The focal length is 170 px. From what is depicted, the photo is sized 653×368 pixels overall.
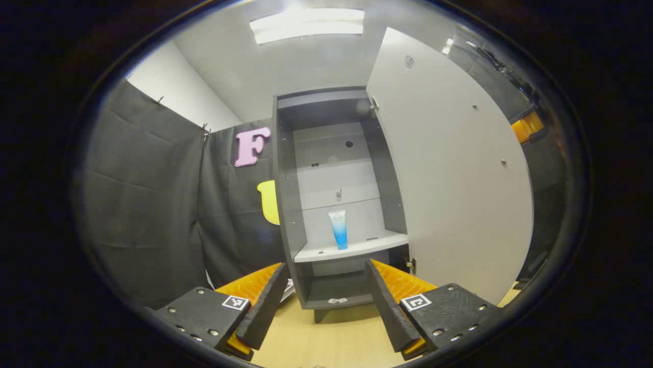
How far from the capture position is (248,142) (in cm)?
112.7

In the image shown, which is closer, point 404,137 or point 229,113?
point 404,137

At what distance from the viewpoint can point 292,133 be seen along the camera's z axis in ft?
2.647

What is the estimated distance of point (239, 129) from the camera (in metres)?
1.177

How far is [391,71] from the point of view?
306 mm

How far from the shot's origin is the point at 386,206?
2.140 feet

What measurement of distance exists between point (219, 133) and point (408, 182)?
1472 millimetres

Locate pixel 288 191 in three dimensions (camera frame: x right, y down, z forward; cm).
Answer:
(-12.7, 2.3, 54.9)

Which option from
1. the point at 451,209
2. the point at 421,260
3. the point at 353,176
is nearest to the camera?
the point at 451,209

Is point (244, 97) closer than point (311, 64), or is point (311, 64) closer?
point (311, 64)

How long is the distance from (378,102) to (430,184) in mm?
369

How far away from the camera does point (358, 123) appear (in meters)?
0.852

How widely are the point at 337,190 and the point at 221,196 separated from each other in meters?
0.816

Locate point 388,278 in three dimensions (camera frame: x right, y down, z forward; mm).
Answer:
(50, 83, 102)

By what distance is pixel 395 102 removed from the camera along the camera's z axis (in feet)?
1.193

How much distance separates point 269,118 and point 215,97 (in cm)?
152.8

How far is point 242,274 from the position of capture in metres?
0.861
